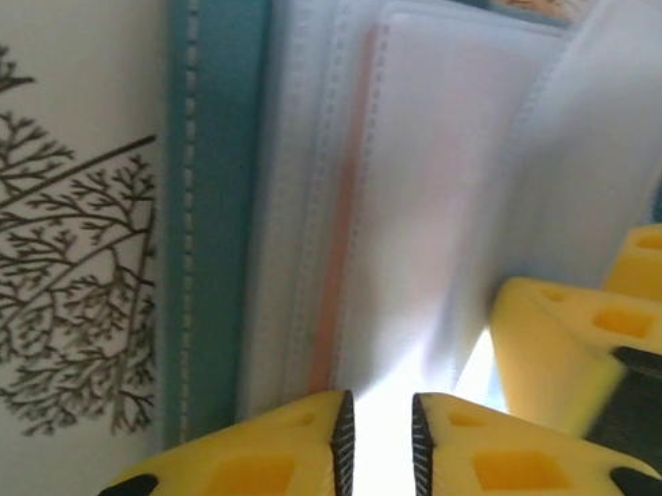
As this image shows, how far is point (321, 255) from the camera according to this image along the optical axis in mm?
86

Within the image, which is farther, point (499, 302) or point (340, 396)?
point (499, 302)

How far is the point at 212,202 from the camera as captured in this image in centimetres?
7.2

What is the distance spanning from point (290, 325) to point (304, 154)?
29 millimetres

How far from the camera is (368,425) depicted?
0.110 m

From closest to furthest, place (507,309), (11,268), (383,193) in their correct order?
1. (11,268)
2. (383,193)
3. (507,309)

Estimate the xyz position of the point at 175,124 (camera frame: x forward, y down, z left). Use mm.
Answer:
(66, -15, 19)

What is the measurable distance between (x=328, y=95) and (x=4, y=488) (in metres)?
0.071

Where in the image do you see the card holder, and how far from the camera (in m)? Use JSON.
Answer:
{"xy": [213, 169], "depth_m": 0.070}

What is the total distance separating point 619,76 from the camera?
0.396ft

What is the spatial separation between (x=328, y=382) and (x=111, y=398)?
0.036 metres

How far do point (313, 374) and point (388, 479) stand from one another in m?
0.054

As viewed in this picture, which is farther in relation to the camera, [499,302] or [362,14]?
[499,302]

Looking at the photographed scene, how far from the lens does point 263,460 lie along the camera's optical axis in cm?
7.2

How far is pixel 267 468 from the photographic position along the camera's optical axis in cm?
7.3

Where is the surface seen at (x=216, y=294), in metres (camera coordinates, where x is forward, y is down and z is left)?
(0.078, 0.007, 0.016)

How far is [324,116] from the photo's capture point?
0.075 meters

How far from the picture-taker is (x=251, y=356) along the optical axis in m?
0.085
